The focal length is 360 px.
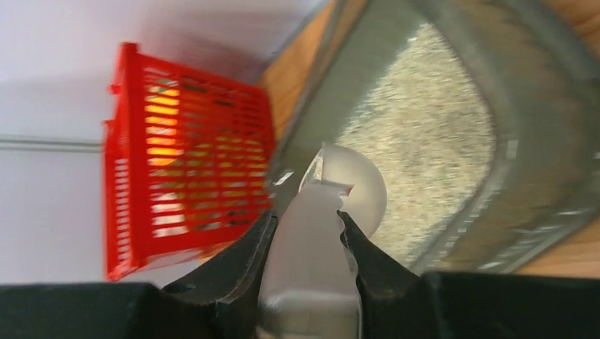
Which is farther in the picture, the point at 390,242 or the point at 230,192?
the point at 230,192

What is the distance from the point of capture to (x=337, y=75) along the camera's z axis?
0.378 m

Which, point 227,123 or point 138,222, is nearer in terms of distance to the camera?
point 138,222

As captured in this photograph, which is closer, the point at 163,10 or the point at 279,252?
the point at 279,252

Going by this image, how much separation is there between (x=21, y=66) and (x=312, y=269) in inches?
28.77

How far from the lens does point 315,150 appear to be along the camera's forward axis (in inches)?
18.07

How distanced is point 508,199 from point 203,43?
554 mm

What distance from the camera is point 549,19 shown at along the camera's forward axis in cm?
19.8

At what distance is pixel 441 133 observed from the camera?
13.30 inches

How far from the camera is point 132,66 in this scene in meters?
0.504

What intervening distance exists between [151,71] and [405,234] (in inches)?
16.76

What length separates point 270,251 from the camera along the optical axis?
10.6 cm

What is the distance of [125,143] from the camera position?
466 millimetres

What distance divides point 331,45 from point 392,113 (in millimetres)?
102

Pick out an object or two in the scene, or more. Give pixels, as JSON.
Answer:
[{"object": "clear scoop", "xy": [354, 188]}]

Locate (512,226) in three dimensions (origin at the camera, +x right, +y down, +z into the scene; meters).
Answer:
(0.117, 0.031, 0.195)

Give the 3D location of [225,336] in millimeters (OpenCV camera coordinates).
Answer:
(-14, 31, 65)

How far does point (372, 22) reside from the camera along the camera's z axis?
13.40 inches
